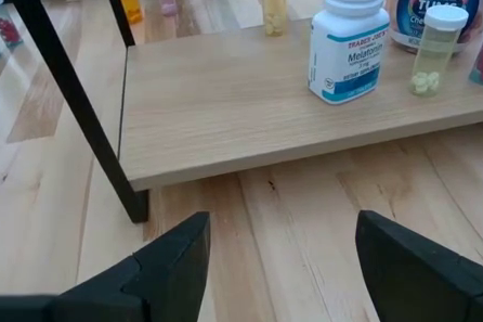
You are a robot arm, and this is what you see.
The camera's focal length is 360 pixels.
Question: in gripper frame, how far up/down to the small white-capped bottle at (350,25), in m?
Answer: It's 0.060 meters up.

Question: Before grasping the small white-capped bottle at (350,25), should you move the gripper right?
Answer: Yes

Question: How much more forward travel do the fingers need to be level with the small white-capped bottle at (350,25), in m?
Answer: 0.157 meters in the pointing direction.

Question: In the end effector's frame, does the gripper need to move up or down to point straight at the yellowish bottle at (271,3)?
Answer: It's up in the gripper's frame.

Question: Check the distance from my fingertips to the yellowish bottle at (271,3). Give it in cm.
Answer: 29.4 centimeters.

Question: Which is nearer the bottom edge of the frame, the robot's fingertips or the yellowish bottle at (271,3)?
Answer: The robot's fingertips are closer to the bottom edge than the yellowish bottle at (271,3).

